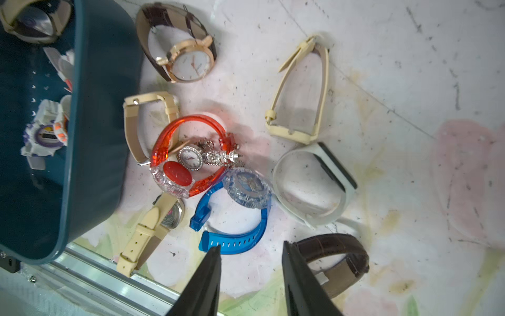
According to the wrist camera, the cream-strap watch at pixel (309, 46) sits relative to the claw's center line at 10 cm up.
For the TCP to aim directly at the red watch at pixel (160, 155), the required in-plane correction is 8 cm left and 2 cm up.
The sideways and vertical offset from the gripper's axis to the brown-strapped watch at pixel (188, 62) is 5 cm left and 9 cm up.
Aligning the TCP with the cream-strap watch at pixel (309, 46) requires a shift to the right.
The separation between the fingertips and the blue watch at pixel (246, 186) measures 6 cm.
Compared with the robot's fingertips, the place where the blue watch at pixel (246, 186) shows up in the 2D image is higher.
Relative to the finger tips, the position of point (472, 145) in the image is higher.
